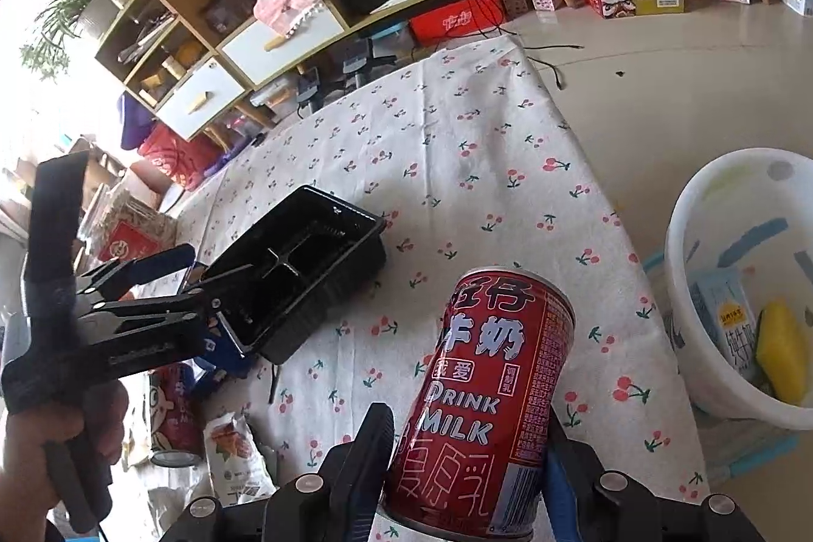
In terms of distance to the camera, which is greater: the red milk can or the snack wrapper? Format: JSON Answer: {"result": "snack wrapper"}
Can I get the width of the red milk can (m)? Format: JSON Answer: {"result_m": 0.035}
